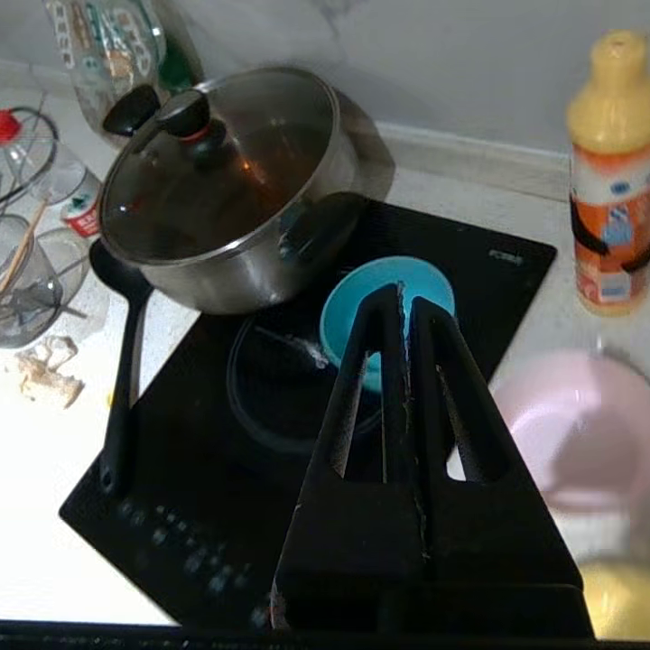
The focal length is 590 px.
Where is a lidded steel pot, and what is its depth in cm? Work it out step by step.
Position in the image: (224, 190)
Opposite edges: (100, 232), (355, 161)
Size in pixels = √((355 − 100)² + (232 − 161)²) = 265 px
Physical size ≈ 23.9 cm
Depth = focal length × physical size ÷ size in pixels = 590 × 23.9 ÷ 265 = 53.2 cm
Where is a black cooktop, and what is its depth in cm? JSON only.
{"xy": [305, 424], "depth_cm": 50.9}
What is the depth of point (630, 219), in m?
0.36
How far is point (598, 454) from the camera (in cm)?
40.9
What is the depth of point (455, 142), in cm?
55.6
